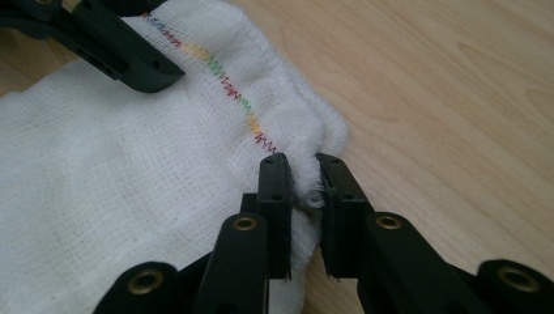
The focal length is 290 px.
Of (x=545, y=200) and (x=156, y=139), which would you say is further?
(x=545, y=200)

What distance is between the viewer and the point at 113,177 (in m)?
0.091

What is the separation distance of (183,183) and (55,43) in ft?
0.398

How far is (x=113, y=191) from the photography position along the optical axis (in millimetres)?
89

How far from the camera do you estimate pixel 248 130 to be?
100mm

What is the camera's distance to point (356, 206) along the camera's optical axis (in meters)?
0.070

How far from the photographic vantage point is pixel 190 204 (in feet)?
0.290

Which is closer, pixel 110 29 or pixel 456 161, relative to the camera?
pixel 110 29

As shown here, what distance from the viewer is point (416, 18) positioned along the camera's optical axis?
0.155m

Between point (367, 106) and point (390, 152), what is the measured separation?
0.024 metres

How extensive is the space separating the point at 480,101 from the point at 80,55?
0.174 meters

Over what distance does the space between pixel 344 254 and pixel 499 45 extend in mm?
151

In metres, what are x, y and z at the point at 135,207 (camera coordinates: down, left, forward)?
(0.016, 0.044, 0.088)

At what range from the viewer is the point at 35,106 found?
0.100m

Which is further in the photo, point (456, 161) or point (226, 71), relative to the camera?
point (456, 161)

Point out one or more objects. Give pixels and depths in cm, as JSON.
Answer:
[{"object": "cloth", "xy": [98, 182], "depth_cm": 9.0}]

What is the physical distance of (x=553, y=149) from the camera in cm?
12.5

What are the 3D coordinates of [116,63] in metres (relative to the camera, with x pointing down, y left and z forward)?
(-0.035, 0.060, 0.107)
